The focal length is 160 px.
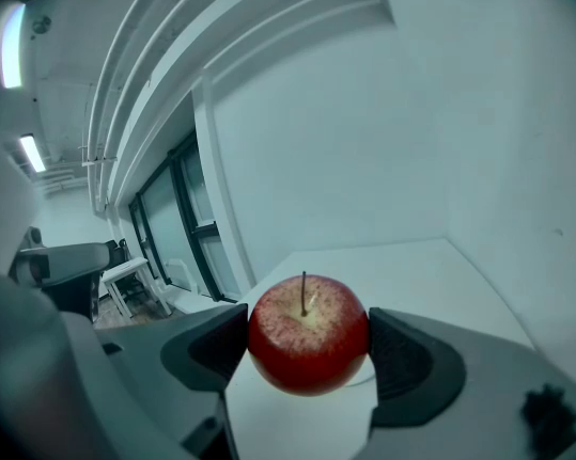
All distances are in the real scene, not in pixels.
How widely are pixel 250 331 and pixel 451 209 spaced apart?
0.620m

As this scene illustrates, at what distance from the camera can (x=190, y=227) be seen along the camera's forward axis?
1.570 metres

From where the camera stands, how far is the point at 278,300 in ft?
0.266

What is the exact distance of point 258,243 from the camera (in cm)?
82.7

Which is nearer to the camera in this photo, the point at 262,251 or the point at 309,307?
the point at 309,307

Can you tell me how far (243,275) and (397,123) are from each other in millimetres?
1003

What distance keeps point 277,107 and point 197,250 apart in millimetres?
1566

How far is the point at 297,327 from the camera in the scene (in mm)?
68

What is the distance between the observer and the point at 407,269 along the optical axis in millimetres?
344

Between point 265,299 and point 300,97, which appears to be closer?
point 265,299

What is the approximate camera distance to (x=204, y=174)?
0.822 meters

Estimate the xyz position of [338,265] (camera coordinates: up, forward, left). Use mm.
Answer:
(-113, 488, -158)

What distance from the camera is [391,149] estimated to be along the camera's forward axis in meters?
0.430

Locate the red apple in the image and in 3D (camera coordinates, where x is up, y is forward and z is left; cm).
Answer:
[307, 330], at (-4.5, 6.6, -0.8)

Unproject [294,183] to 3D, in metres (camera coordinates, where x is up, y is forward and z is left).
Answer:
(0.190, 0.634, -0.024)

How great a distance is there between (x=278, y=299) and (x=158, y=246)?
3.231 metres

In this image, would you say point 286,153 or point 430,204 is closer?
point 430,204

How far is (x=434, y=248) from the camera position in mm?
379
